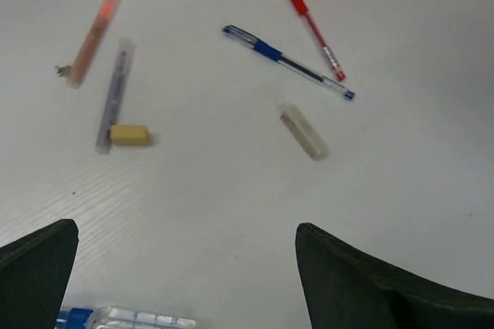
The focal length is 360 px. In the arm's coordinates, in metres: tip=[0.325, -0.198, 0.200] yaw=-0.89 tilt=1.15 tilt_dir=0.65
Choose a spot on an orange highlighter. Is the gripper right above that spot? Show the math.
Orange highlighter: pixel (76, 74)
Where the gripper would land: (178, 259)
Gap right in the image ≈ -0.104 m
Gap up in the image ≈ 0.178 m
Image right, in the arm's axes = (cos(yaw), sin(yaw)) = (cos(-0.89), sin(-0.89)) = (0.629, -0.777)
Image up, in the arm's axes = (-sin(yaw), cos(yaw)) = (0.777, 0.629)
Move = gap right × image right + gap up × image up = -0.104 × (0.629, -0.777) + 0.178 × (0.777, 0.629) = (0.073, 0.193) m
New position = tip + move = (0.325, -0.198) + (0.073, 0.193) = (0.398, -0.005) m
Distance to move = √(0.073² + 0.193²) = 0.206 m
Lined up (within 0.02 m)? 0.206 ≥ 0.02, so no
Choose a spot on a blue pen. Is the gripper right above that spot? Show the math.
Blue pen: pixel (236, 33)
Where the gripper would land: (178, 259)
Gap right in the image ≈ 0.055 m
Gap up in the image ≈ 0.225 m
Image right, in the arm's axes = (cos(yaw), sin(yaw)) = (cos(-0.89), sin(-0.89)) = (0.629, -0.777)
Image up, in the arm's axes = (-sin(yaw), cos(yaw)) = (0.777, 0.629)
Move = gap right × image right + gap up × image up = 0.055 × (0.629, -0.777) + 0.225 × (0.777, 0.629) = (0.209, 0.099) m
New position = tip + move = (0.325, -0.198) + (0.209, 0.099) = (0.534, -0.099) m
Distance to move = √(0.209² + 0.099²) = 0.231 m
Lined up (within 0.02 m)? 0.231 ≥ 0.02, so no
